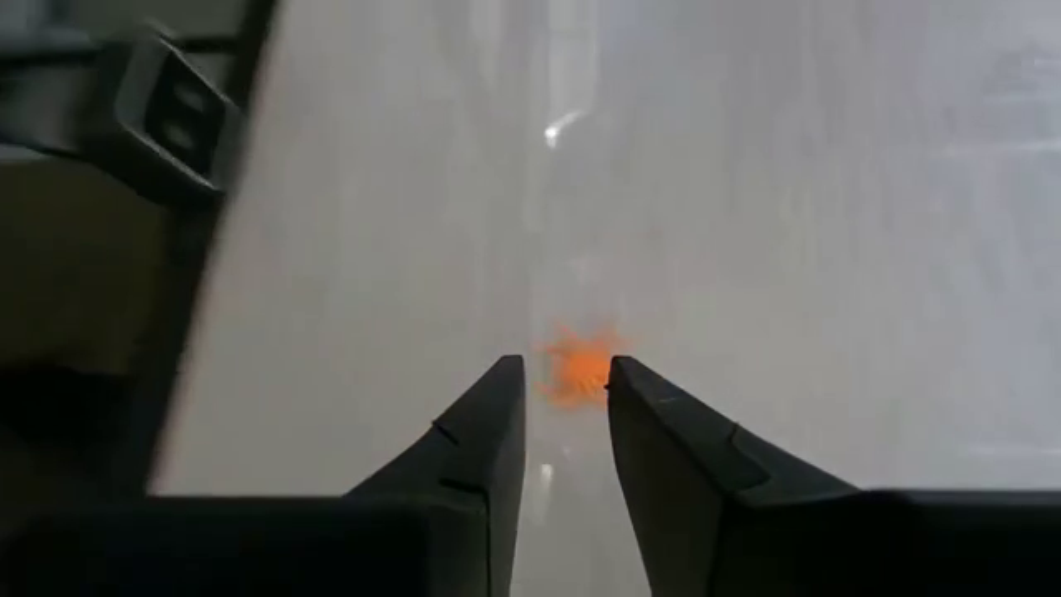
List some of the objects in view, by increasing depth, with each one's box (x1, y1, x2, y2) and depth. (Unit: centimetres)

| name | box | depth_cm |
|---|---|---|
| orange spiky ball | [542, 327, 622, 408] | 18.1 |
| black plastic device | [0, 25, 244, 209] | 18.6 |

